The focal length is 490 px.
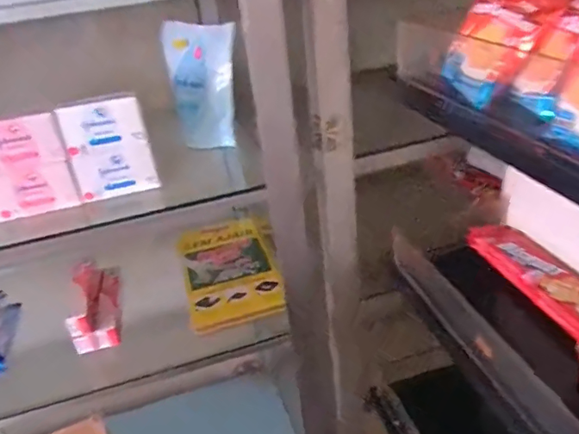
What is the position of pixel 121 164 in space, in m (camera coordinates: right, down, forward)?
(-0.192, -0.060, 0.563)

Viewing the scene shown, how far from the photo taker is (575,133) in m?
0.280

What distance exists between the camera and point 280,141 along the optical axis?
521mm

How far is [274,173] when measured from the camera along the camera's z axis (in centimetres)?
54.0

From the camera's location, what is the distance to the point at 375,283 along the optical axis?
2.269 feet

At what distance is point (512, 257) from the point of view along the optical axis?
0.514 metres

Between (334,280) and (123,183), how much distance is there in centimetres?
29.6

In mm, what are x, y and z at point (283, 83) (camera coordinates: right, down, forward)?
(-6, -131, 486)

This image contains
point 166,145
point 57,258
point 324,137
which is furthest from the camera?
point 166,145

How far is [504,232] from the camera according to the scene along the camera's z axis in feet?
1.795

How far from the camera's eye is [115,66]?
2.808 feet

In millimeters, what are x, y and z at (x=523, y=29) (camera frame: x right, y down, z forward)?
(166, -133, 351)

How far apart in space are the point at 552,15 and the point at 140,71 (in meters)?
0.756

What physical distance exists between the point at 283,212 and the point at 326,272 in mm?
123

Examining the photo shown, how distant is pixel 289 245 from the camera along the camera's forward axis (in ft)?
1.974

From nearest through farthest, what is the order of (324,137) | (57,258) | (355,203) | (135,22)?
(324,137), (355,203), (135,22), (57,258)

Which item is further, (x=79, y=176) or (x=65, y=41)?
(x=65, y=41)

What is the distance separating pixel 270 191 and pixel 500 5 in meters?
0.284

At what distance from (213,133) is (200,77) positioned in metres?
0.077

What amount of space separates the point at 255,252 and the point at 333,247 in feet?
0.658

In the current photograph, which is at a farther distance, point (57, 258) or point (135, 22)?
point (57, 258)

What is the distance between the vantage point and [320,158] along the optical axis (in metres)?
0.566

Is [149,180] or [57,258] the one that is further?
[57,258]
